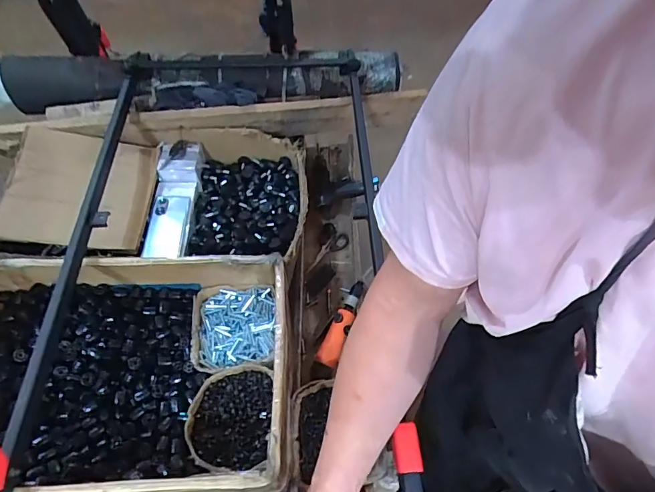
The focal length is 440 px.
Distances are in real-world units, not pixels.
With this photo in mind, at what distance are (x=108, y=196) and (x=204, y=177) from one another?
0.717ft

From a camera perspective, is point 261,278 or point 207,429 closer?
point 207,429

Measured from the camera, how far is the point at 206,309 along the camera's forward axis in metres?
0.824

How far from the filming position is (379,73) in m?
1.001

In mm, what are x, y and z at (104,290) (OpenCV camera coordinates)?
(-408, 81, 810)

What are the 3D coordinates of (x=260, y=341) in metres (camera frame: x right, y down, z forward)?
(-0.119, 0.170, 0.785)

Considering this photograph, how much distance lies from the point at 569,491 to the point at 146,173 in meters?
0.936

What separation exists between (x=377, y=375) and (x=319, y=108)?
721 mm

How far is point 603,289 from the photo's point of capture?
273mm

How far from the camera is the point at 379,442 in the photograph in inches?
18.24

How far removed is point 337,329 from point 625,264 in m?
0.649

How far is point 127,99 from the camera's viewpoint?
1085 mm

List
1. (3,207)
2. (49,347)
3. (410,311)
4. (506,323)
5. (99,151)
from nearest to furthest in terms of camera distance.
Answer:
1. (506,323)
2. (410,311)
3. (49,347)
4. (3,207)
5. (99,151)

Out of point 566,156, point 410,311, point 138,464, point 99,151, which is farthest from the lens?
point 99,151

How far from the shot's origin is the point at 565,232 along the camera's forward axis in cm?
27.6

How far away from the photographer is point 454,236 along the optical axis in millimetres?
348

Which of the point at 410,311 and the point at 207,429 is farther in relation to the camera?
the point at 207,429

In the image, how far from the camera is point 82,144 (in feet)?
3.214

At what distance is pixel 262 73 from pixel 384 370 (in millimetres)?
837

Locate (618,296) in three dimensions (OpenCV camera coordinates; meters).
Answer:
(0.175, 0.030, 0.266)

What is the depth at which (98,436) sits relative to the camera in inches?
27.40

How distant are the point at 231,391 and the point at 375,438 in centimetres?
34.4

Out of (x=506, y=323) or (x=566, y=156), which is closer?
(x=566, y=156)
